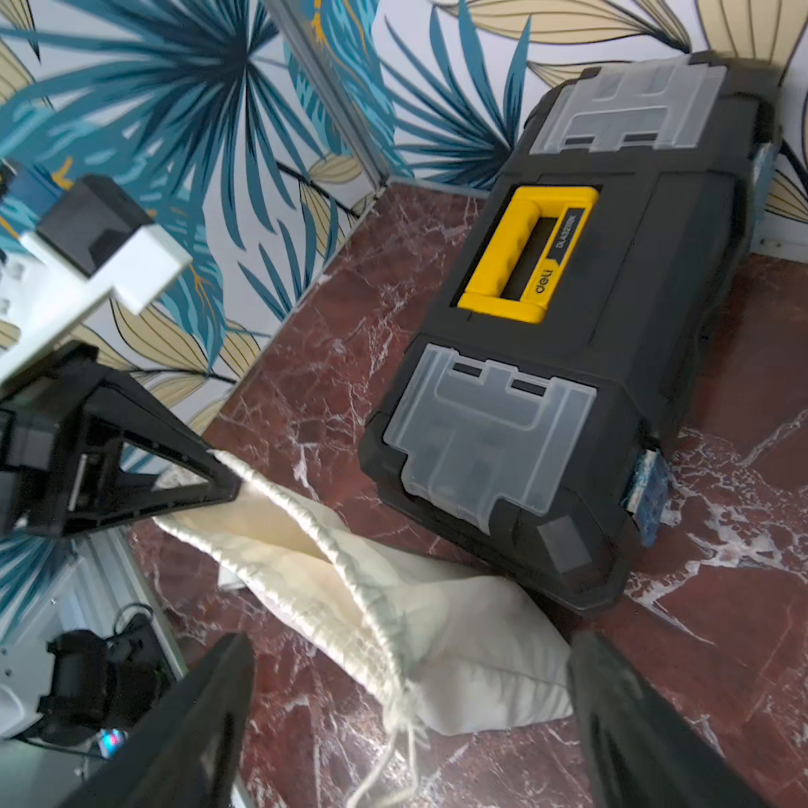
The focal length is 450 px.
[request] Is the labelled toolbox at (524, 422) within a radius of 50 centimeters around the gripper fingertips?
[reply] yes
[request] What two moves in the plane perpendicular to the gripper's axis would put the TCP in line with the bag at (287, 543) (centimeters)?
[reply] 6.1 centimeters left, then 7.2 centimeters down
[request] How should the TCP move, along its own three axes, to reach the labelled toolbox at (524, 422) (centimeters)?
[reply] 7.3 centimeters right, then 5.6 centimeters down, then 19.3 centimeters forward
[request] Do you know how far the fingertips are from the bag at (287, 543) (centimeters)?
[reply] around 14.3 centimeters
